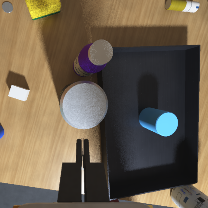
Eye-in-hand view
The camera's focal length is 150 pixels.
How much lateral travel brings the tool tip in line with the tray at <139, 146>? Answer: 13.9 cm to the right
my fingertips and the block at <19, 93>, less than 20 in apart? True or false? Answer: true
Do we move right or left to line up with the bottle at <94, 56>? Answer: right
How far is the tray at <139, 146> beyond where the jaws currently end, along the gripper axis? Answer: 15.6 cm
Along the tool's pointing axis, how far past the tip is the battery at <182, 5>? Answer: 26.8 cm
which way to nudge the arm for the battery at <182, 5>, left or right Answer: right
